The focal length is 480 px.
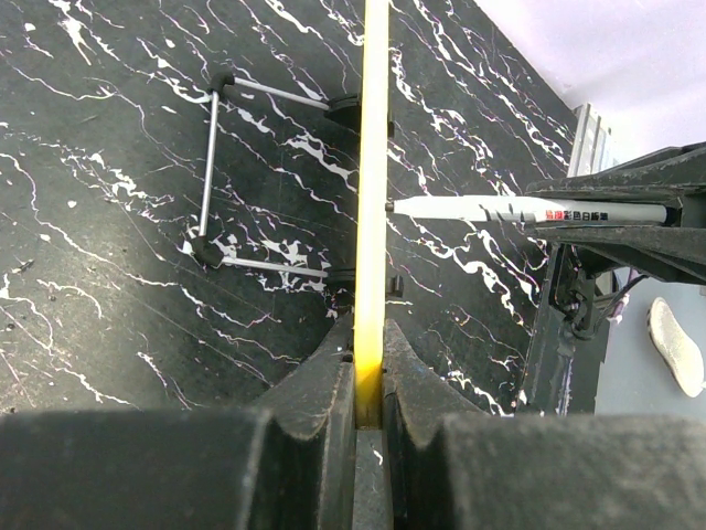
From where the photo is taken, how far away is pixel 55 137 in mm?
312

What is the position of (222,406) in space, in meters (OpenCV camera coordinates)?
(-0.086, 0.094, 0.319)

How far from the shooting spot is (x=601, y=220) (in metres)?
0.182

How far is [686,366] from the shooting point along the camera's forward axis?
2.237 feet

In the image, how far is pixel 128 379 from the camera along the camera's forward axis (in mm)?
295

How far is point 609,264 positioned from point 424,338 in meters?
0.292

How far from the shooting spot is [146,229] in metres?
0.326

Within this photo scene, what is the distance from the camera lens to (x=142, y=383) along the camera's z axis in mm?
298

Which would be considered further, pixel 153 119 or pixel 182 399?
pixel 153 119

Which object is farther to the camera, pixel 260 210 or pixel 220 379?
pixel 260 210

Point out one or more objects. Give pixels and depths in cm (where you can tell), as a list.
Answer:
- marker (491, 209): 18.2 cm
- thin yellow strip (371, 166): 11.8 cm
- thin wire stand (209, 166)

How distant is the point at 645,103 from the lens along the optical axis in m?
0.706

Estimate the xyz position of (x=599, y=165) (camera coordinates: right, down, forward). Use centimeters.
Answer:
(37.9, -15.3, 71.2)

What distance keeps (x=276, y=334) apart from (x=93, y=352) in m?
0.118

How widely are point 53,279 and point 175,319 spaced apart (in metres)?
0.073

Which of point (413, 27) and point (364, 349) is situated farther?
point (413, 27)

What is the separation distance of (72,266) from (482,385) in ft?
1.160

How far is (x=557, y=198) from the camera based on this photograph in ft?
0.614
